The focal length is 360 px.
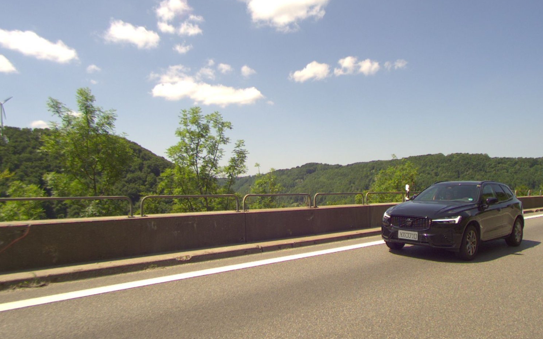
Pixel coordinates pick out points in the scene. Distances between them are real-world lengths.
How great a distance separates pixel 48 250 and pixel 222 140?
402 inches

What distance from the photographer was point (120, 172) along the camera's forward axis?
1449 centimetres

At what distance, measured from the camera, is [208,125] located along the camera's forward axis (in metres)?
14.9

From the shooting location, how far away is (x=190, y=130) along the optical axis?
14491 mm

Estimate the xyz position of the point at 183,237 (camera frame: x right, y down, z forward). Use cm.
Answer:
(-183, 137, 754)

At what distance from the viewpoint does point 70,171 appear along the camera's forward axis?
1308 centimetres

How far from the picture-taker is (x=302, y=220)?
979 centimetres

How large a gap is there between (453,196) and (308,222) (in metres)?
3.83

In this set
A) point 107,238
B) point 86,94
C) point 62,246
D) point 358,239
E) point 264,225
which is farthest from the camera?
point 86,94

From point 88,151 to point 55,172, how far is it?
214cm

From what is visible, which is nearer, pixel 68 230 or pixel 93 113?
pixel 68 230

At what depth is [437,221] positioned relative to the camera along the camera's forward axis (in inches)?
286

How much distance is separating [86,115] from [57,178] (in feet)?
8.14

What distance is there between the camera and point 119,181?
14.7 meters

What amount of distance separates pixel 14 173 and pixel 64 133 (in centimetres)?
187

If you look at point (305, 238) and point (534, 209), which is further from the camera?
point (534, 209)

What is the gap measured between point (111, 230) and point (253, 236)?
3.28 metres

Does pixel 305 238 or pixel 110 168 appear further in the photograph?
pixel 110 168

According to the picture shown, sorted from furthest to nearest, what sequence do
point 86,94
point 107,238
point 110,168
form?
point 110,168 → point 86,94 → point 107,238

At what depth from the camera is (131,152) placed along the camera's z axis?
14600 mm

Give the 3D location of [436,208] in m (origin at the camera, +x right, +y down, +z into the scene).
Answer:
(3.39, 0.77, 7.40)

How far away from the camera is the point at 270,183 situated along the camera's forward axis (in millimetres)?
20903

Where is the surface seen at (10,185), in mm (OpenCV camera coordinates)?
(-8688, 522, 12172)
